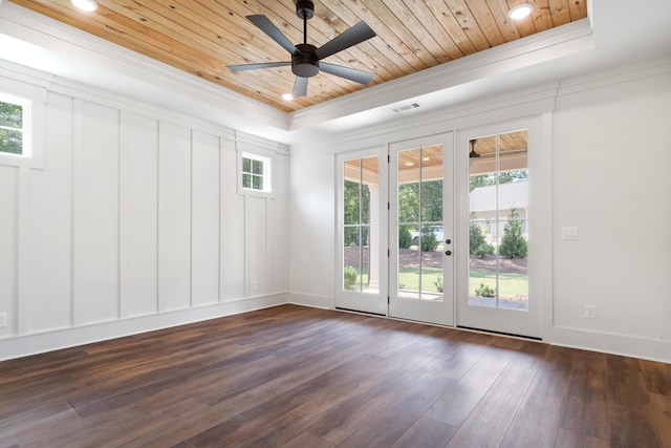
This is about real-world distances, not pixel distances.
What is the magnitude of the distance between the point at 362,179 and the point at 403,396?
325cm

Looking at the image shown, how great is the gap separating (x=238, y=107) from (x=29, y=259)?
2688 millimetres

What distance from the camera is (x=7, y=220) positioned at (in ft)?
10.3

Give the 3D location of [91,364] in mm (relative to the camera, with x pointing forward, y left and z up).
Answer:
(2980, 2061, -1188)

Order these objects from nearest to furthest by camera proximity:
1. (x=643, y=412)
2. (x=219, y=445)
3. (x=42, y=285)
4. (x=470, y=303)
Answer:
(x=219, y=445)
(x=643, y=412)
(x=42, y=285)
(x=470, y=303)

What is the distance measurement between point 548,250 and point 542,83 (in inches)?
66.3

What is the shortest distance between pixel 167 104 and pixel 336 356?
11.1 feet

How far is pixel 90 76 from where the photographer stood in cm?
338

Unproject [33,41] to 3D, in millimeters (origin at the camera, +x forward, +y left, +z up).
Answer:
(2830, 2429, 1465)

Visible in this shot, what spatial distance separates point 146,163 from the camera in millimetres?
4117

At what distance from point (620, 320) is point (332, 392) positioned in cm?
273

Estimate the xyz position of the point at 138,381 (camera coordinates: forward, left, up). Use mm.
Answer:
(2639, 1472, -1177)

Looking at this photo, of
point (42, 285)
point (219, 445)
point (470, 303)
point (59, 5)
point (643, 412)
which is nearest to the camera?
point (219, 445)

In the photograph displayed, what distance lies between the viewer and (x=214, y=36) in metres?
3.15

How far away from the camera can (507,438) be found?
1894 millimetres

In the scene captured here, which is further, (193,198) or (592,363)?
(193,198)

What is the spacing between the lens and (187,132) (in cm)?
451

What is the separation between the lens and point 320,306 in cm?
546

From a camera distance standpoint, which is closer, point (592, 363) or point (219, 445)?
point (219, 445)

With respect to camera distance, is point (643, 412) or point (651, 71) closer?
point (643, 412)

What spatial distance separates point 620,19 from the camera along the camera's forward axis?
99.4 inches

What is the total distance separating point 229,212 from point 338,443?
3.75 meters

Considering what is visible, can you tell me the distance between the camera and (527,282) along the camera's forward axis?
370 centimetres
